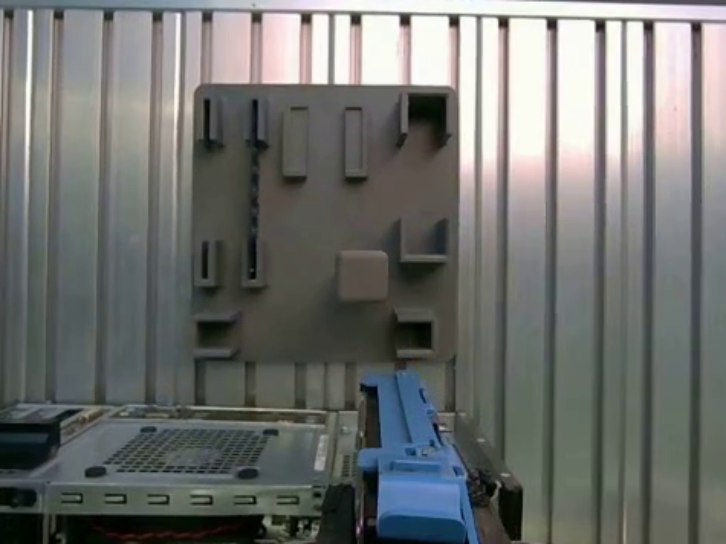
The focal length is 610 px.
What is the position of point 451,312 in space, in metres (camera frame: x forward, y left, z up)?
(0.474, -0.070, -0.032)

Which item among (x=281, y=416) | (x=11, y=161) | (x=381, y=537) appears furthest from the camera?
(x=11, y=161)

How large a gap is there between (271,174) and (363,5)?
0.510 ft

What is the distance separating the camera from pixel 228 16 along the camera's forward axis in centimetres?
47.7

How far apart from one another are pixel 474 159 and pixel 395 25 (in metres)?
0.12

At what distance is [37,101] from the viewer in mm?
477

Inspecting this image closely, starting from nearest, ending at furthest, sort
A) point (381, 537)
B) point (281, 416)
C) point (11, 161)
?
point (381, 537), point (281, 416), point (11, 161)

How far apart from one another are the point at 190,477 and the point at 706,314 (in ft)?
1.34

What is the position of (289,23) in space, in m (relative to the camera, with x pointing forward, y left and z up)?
(0.478, 0.059, 0.198)

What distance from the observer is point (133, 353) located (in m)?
0.48

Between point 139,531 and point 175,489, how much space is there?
0.108 ft

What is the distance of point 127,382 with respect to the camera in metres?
0.48

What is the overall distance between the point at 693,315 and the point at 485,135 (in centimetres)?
22.2

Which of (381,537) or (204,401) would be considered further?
(204,401)

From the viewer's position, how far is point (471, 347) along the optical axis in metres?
0.48

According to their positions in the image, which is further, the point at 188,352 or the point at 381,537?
the point at 188,352

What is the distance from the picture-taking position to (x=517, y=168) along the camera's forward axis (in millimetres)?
481

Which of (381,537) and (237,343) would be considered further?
(237,343)

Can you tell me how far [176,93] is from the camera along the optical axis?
0.48 m

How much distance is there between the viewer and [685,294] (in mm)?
482

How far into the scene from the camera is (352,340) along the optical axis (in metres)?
0.47

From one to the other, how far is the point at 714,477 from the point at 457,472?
0.45 metres

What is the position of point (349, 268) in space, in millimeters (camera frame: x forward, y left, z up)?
(336, 8, 2)
